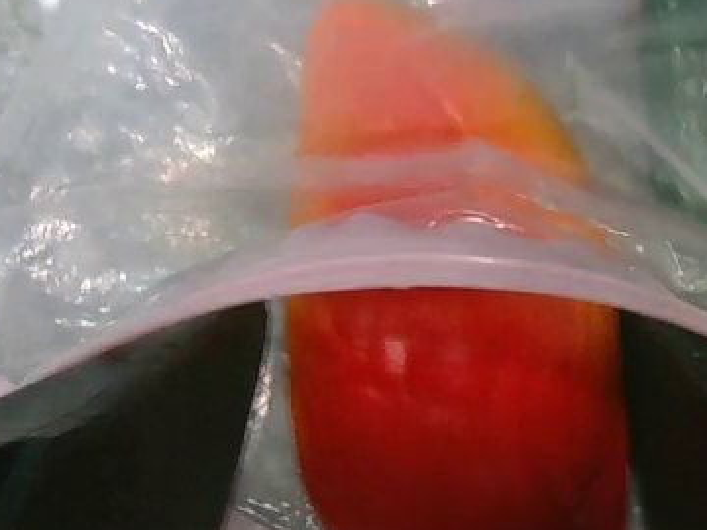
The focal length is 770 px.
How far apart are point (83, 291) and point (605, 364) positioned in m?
0.11

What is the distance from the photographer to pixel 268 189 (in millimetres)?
171

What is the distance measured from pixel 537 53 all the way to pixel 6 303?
0.13 metres

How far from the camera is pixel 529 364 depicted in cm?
10.9

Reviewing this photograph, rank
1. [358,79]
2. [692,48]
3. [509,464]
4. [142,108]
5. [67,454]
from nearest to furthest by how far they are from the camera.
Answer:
1. [67,454]
2. [509,464]
3. [358,79]
4. [692,48]
5. [142,108]

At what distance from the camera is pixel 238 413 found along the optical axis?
0.461ft

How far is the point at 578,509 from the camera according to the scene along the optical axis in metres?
0.11

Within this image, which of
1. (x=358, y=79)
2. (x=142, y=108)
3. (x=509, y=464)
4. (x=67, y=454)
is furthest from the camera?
(x=142, y=108)

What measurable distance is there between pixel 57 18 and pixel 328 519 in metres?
0.13

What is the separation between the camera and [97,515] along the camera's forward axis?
0.299 ft

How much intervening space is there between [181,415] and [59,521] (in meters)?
0.03

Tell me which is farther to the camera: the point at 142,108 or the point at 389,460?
the point at 142,108

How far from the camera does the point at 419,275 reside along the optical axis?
11.0cm

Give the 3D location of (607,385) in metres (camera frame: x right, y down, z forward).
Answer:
(0.039, 0.019, 0.116)

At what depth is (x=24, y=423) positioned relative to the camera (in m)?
0.09

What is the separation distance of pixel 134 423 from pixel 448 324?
0.04 meters

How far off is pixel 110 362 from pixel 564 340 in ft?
0.20

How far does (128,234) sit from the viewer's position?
174mm

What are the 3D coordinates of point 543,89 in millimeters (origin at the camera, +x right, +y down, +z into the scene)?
(41, -38, 161)

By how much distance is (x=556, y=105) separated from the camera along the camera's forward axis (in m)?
0.16

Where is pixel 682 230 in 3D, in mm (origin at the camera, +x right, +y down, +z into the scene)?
(67, -7, 149)

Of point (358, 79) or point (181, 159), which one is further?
point (181, 159)

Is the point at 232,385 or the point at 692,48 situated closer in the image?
the point at 232,385
